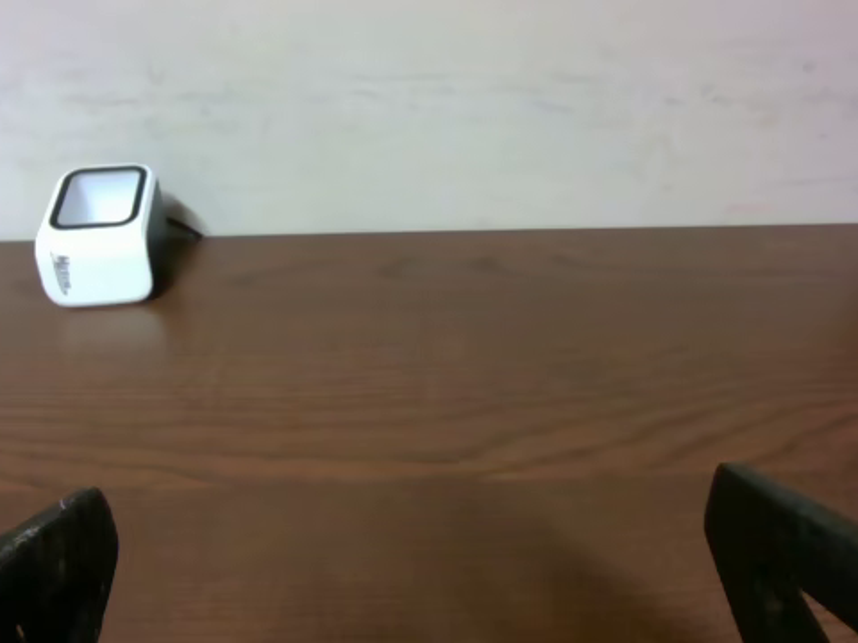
measured fingertip distance to the white barcode scanner at column 102, row 233 - 45 centimeters
